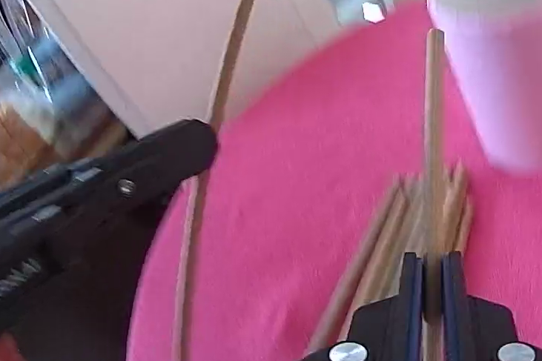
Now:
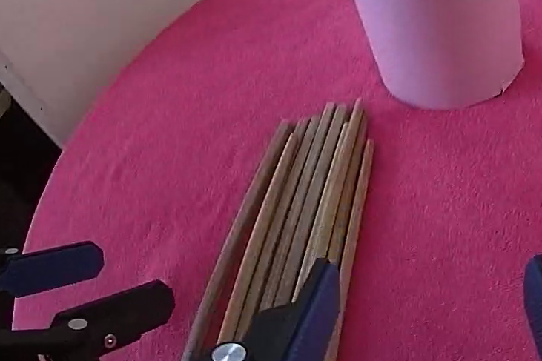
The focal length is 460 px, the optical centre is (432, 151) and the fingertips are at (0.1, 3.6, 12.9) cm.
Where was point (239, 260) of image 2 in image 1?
[353, 297]
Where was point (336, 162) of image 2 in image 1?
[441, 218]
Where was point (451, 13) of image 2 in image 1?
[539, 97]
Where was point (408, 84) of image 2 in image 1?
[504, 149]
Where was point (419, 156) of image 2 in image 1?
[512, 216]
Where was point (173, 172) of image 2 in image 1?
[293, 217]
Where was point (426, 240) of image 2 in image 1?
[514, 294]
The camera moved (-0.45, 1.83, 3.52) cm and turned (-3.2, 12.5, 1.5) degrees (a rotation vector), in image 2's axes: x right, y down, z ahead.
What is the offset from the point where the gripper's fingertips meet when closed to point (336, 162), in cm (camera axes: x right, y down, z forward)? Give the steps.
In image 1: (441, 218)
Lens distortion: small
Corrected for the turn = (441, 218) rotated by (3.2, -12.5, -1.5) degrees = (341, 194)
Parallax in y = 194 - 162 = 32 px
Pixels from centre = 194 - 151 = 43 px
Depth = (focal length * move down - pixels from centre * move ahead) / parallax = (460 * 1.83 - 43 * 3.52) / 32 = (841.8 - 151.36) / 32 = 690.44 / 32 = 21.6 cm
Right of the camera = (x - centre x) * depth / focal length = (336 - 432) * 21.6 / 460 = -4.5 cm
Down from the camera = (y - centre y) * depth / focal length = (162 - 151) * 21.6 / 460 = 0.5 cm
Offset = (right, down, depth) - fingertips = (-4.5, 0.5, 21.6) - (0.1, 3.6, 12.9) = (-4.6, -3.1, 8.7) cm
If I closed now, would that point be between the fingertips? no
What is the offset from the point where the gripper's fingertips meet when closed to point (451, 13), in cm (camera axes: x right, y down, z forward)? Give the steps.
In image 1: (539, 97)
Lens distortion: small
Corrected for the turn = (539, 97) rotated by (3.2, -12.5, -1.5) degrees = (435, 71)
Parallax in y = 71 - 13 = 58 px
Pixels from centre = 71 - 151 = -80 px
Depth = (focal length * move down - pixels from centre * move ahead) / parallax = (460 * 1.83 - (-80) * 3.52) / 58 = (841.8 - (-281.6)) / 58 = 1123.4 / 58 = 19.4 cm
Right of the camera ≈ 0.8 cm
Down from the camera ≈ -6.0 cm
Offset = (right, down, depth) - fingertips = (0.8, -6.0, 19.4) - (0.1, 3.6, 12.9) = (0.7, -9.6, 6.5) cm
If I closed now, would that point be between the fingertips? no
